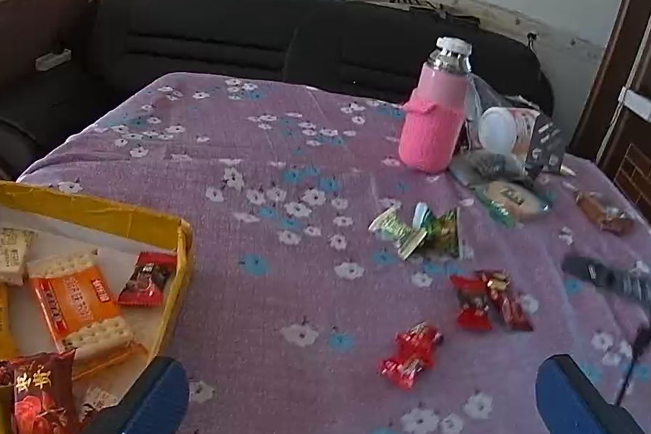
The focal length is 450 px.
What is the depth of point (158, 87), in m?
0.683
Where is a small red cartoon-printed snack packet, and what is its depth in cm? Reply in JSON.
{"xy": [40, 380], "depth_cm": 19.0}
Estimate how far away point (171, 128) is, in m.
0.570
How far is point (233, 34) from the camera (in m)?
1.463
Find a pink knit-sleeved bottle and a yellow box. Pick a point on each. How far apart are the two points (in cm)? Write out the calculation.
Pink knit-sleeved bottle: pixel (437, 113), depth ~ 57.3 cm
Yellow box: pixel (88, 220), depth ~ 33.7 cm
Difference across the image ~ 37.1 cm
Depth difference = 57.3 - 33.7 = 23.6 cm
Straight-line distance = sqrt(difference across the image**2 + depth difference**2) = sqrt(37.1**2 + 23.6**2) = 44.0 cm
